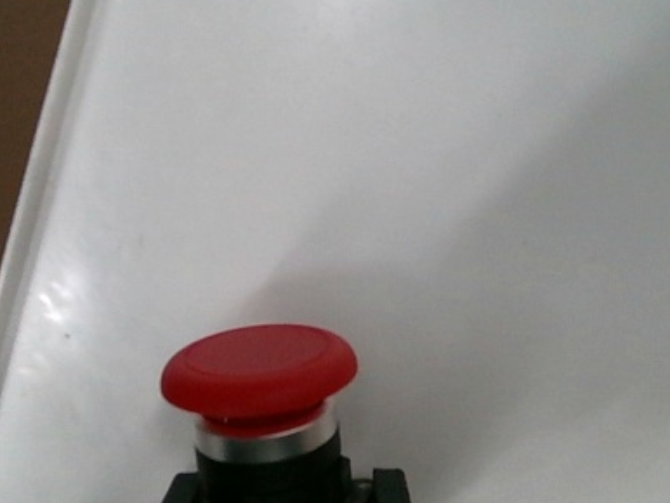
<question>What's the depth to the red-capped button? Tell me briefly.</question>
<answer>In this image, the depth of the red-capped button is roughly 12.6 centimeters.</answer>
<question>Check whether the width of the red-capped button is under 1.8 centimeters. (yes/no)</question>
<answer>No</answer>
